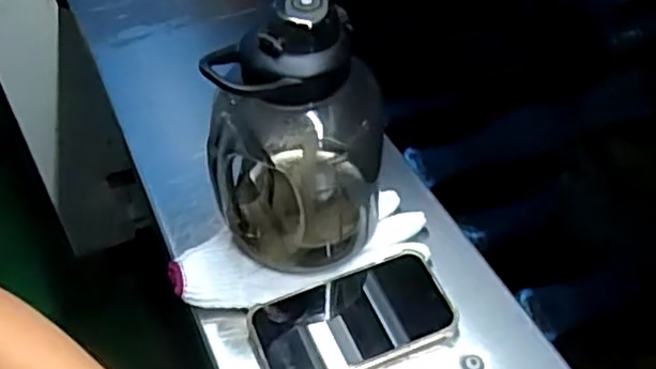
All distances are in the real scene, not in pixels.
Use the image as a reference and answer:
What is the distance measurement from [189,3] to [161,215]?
0.247 m

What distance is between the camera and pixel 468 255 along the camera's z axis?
21.84 inches

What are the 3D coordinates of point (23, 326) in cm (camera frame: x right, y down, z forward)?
(-14.0, 6.5, 31.8)

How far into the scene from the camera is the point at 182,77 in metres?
0.658

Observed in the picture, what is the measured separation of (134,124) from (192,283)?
19.5 cm

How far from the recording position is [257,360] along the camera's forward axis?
49.2 centimetres

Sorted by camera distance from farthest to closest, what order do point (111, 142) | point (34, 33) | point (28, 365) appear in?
point (111, 142), point (34, 33), point (28, 365)

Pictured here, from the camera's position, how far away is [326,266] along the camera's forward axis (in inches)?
20.70

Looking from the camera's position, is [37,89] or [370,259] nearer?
[370,259]

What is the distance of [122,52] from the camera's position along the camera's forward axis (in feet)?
2.175

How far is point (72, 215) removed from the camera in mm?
1052

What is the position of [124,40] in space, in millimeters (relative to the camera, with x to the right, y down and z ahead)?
(-200, -142, 667)

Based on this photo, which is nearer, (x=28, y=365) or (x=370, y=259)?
(x=28, y=365)

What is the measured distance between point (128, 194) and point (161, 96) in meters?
0.379

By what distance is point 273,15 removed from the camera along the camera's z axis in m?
0.413

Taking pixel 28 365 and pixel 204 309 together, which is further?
pixel 204 309

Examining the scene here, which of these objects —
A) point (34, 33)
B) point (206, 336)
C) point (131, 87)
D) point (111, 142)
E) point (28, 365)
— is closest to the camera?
point (28, 365)

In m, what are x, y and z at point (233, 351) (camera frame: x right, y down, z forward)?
(-0.069, 0.119, 0.510)

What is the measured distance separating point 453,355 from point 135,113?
352 mm

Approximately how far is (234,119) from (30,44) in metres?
0.504

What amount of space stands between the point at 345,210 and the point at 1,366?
0.965 feet

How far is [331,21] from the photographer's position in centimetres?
41.9

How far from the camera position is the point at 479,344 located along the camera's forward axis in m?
0.510
